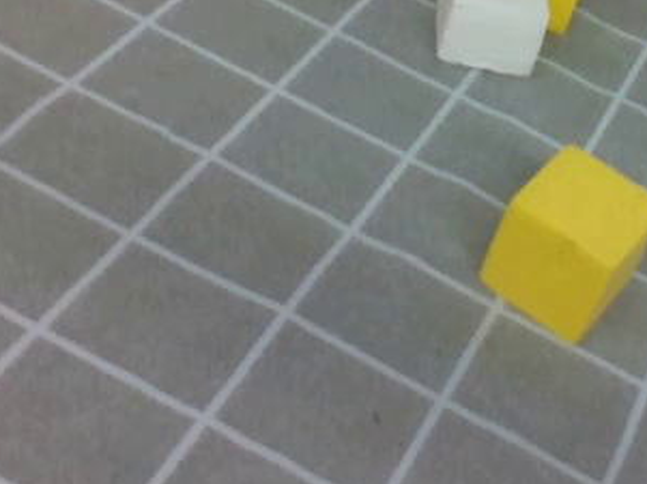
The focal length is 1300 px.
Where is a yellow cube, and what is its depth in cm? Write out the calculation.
Position in the image: (577, 231)
Endpoints: (525, 311), (613, 171)
Span in the image = √((613 - 525)² + (311 - 171)²) = 165 px
Physical span ≈ 4.8 cm
Distance = focal length × physical span / span in the image = 1300 × 4.8 / 165 = 37.8 cm
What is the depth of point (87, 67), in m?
0.401
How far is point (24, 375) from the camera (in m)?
0.318
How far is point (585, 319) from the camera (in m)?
0.367
